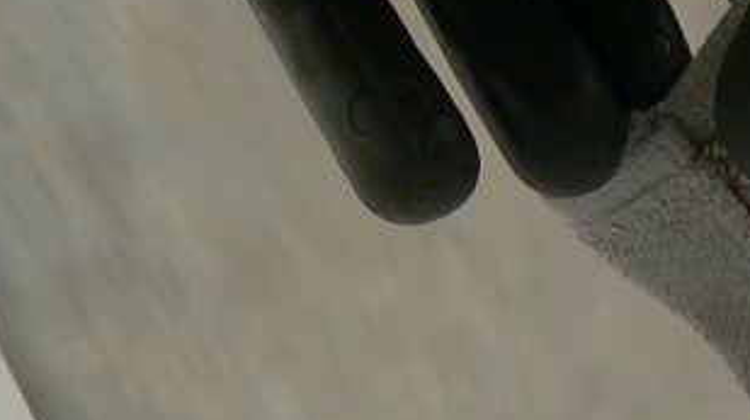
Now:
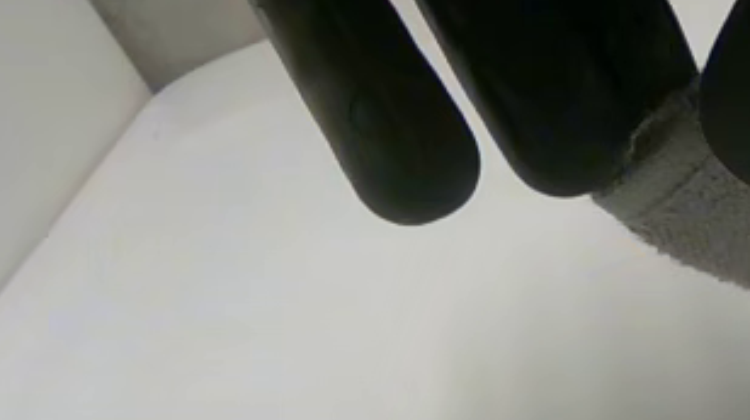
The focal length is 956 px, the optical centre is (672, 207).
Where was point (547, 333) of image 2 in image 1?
out of view
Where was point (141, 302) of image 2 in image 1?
out of view
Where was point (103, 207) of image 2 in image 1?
out of view
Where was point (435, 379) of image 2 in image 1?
out of view
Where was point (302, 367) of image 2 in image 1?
out of view
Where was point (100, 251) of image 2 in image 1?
out of view
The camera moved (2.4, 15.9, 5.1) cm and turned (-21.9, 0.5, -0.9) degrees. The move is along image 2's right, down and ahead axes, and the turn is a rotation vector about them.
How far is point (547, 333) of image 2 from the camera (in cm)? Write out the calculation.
Same point in image 1: out of view, so can't triangulate
Depth by eye ~ 30.0 cm
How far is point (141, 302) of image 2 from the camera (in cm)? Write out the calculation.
Same point in image 1: out of view, so can't triangulate
Depth by eye ~ 42.4 cm
